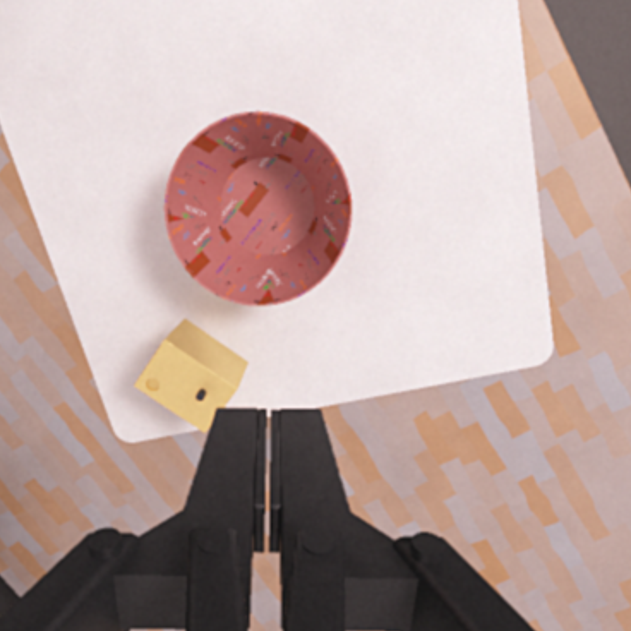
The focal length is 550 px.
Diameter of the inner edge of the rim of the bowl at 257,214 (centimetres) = 13.4
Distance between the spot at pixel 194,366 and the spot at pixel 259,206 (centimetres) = 14.6
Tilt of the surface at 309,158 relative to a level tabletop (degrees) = 67
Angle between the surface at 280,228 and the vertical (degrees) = 90
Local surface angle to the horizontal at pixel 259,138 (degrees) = 67
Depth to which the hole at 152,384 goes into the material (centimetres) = 0.5
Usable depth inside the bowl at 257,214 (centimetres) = 7.1
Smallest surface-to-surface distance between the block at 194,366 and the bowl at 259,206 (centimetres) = 5.7
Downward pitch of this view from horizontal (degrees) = 75
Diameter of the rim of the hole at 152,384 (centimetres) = 1.2
